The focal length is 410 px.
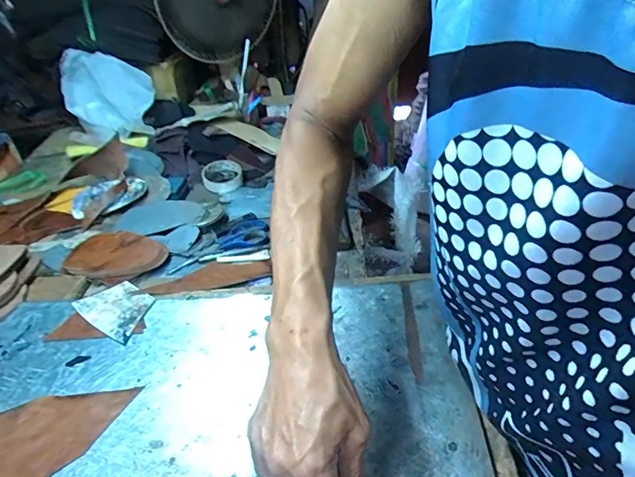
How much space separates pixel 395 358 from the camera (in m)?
0.43

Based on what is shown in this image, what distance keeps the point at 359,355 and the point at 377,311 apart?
0.06 m

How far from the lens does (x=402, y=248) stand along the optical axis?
105.2 cm

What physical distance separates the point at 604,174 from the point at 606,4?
58 mm

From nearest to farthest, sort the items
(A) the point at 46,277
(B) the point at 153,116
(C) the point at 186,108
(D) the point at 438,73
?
(D) the point at 438,73
(A) the point at 46,277
(B) the point at 153,116
(C) the point at 186,108

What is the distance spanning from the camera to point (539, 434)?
26.9 cm

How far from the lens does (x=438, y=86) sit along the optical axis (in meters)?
0.23

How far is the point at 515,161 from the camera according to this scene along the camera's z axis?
7.89 inches

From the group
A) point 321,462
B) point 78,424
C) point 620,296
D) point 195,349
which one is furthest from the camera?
point 195,349

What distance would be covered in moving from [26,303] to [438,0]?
629mm

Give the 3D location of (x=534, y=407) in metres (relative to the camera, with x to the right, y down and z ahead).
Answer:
(0.146, 0.114, 0.275)

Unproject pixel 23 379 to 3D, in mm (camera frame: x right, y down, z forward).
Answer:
(-343, 164, 475)

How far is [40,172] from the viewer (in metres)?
1.01

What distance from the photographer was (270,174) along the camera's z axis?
3.034 feet

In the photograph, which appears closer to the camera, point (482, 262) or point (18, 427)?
point (482, 262)

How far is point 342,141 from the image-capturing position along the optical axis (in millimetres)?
409

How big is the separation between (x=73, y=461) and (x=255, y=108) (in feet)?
3.03

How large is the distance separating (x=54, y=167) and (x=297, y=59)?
2.903 ft

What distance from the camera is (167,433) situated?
40.0cm

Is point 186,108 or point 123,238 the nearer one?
point 123,238

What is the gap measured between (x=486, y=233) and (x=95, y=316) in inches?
19.88

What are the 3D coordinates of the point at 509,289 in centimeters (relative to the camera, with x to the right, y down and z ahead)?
(10.9, 2.9, 23.2)
